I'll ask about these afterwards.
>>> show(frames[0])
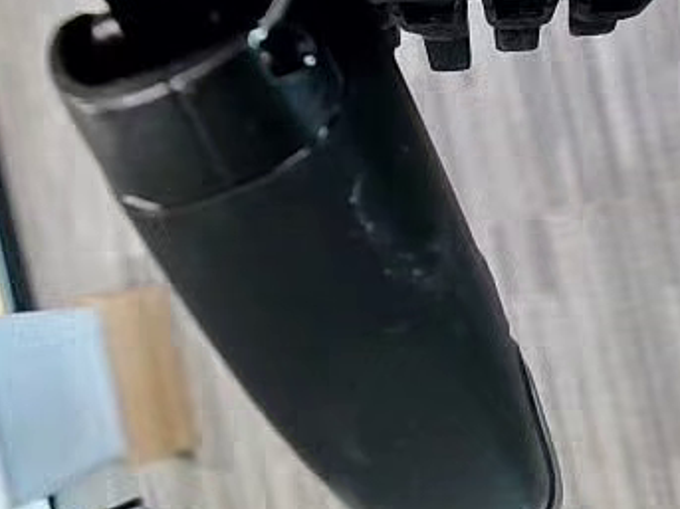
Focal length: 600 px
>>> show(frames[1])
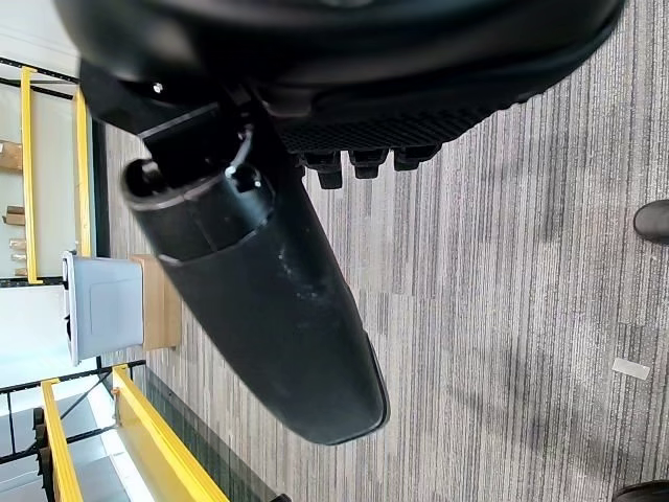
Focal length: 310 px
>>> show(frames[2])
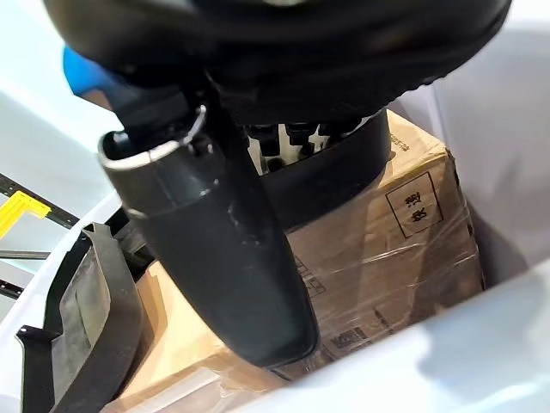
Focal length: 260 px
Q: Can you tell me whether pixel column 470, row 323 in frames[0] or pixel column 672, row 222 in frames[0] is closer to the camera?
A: Pixel column 470, row 323 in frames[0]
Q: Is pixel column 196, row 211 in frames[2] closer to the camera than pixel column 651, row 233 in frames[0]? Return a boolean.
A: True
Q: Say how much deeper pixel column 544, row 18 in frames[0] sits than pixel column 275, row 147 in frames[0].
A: Roughly 33 mm
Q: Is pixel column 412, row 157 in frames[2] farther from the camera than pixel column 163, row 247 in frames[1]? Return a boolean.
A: True
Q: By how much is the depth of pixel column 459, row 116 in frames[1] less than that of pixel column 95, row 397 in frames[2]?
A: 122 mm
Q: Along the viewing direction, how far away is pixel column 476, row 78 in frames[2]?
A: Roughly 120 mm
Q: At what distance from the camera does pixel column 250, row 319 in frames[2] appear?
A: Roughly 70 mm
